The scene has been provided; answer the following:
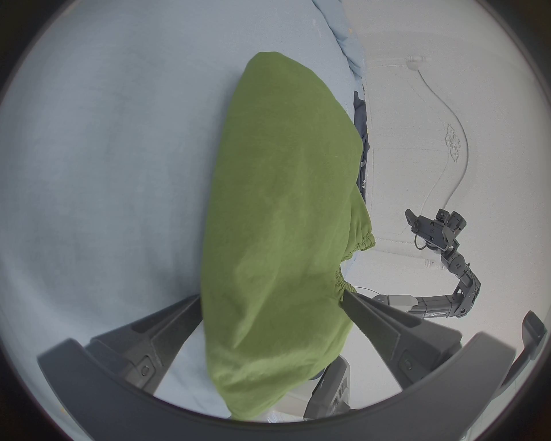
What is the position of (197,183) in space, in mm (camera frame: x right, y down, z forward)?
(-42, -20, 73)

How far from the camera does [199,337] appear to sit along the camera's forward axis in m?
0.079

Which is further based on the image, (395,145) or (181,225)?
(395,145)

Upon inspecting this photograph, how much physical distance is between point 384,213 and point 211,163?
37.05 inches

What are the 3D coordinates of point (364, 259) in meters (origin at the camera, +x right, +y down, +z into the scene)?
(0.553, 0.238, 0.819)

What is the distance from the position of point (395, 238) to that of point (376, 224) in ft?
0.454

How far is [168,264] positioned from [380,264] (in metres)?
1.006

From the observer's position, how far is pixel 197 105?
2.49 inches

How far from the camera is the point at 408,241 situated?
2.158 ft

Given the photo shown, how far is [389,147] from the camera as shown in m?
0.689

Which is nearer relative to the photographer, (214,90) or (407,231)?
(214,90)

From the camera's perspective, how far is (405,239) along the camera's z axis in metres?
0.669

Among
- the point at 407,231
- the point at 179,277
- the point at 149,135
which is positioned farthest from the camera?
the point at 407,231

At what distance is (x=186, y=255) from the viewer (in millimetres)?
72

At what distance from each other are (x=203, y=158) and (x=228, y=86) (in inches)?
2.13

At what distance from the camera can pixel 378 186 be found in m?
0.755

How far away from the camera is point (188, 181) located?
69 millimetres

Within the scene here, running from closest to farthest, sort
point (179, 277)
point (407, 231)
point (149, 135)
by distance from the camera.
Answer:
point (149, 135) < point (179, 277) < point (407, 231)

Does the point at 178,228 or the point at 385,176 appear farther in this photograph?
the point at 385,176

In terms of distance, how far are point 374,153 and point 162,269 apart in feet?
3.434

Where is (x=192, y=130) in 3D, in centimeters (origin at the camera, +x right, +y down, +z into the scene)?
(-4.4, -4.8, 6.5)

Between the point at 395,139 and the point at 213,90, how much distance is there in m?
1.032

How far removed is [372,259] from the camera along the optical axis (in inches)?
31.10
